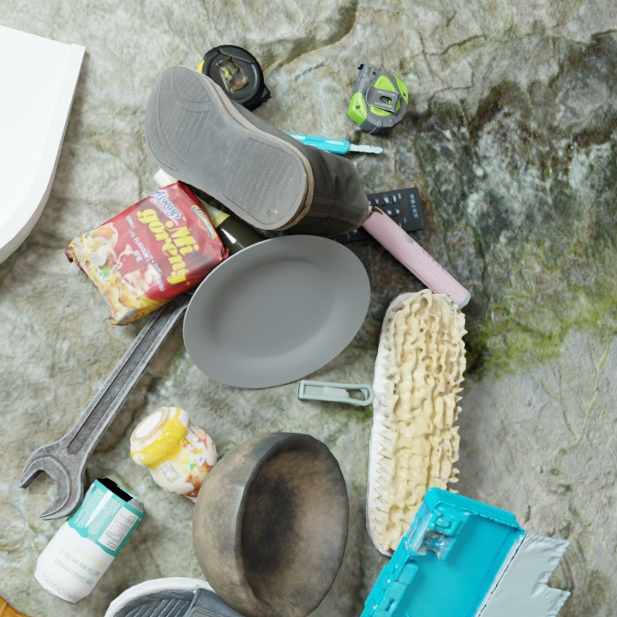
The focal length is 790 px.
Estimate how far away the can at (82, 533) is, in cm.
69.2
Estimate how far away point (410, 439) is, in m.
0.748
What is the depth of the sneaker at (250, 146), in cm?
72.2
